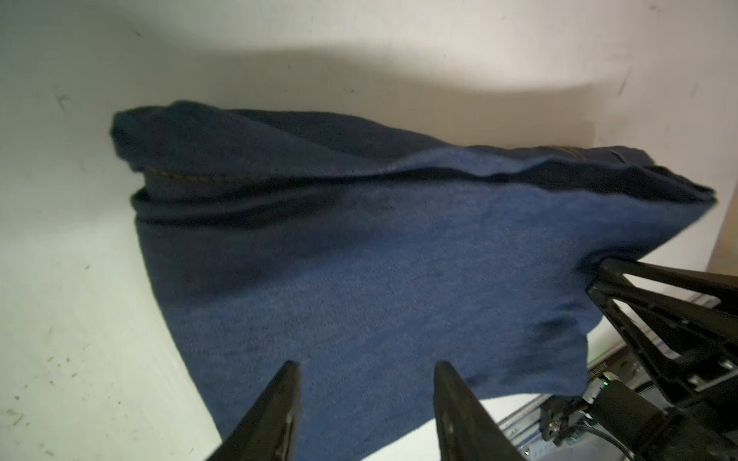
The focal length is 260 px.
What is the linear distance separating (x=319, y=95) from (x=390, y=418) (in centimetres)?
22.9

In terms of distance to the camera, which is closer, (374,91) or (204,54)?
(204,54)

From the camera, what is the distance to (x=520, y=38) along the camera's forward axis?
0.169 metres

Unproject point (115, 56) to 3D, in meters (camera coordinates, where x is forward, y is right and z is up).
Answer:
(0.109, -0.107, 0.069)

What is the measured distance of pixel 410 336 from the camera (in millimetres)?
176

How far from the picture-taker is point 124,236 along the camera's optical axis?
0.427ft

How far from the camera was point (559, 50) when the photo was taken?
0.184 meters

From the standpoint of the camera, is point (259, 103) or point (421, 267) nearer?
point (259, 103)

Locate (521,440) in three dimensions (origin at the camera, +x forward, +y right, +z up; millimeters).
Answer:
(355, 212, -273)

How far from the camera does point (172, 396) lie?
16.4 centimetres

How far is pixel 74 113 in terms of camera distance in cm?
11.0

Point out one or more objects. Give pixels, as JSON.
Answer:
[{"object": "trousers", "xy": [359, 259]}]

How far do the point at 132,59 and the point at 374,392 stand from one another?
0.724ft

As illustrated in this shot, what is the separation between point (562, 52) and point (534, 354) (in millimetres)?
245

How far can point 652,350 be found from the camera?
0.597ft

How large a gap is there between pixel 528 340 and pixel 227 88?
30.1 cm

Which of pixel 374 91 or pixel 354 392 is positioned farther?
pixel 354 392

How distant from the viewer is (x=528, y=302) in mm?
217
